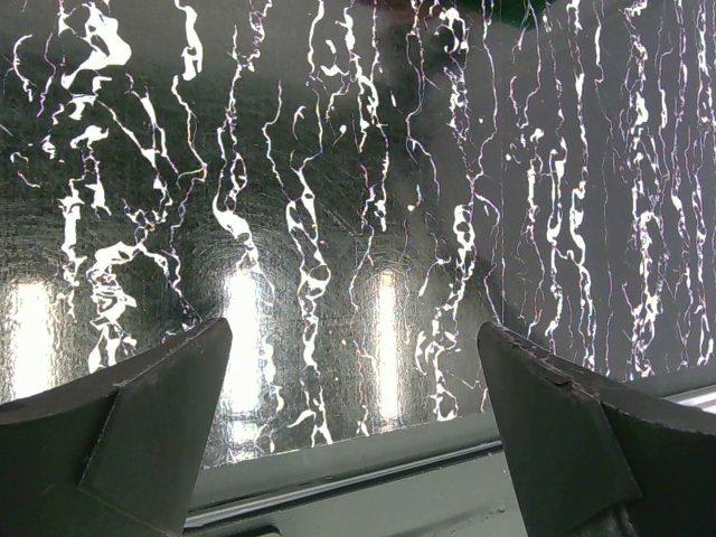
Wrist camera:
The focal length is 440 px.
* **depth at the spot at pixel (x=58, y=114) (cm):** 27
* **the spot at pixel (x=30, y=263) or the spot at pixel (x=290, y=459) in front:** spot at pixel (x=30, y=263)
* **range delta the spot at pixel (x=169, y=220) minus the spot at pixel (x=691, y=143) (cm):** -32
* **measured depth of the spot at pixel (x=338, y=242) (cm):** 36
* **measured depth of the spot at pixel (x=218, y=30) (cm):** 31
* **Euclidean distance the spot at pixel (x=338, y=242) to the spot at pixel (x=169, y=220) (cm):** 13
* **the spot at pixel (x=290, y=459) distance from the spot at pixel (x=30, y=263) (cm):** 22
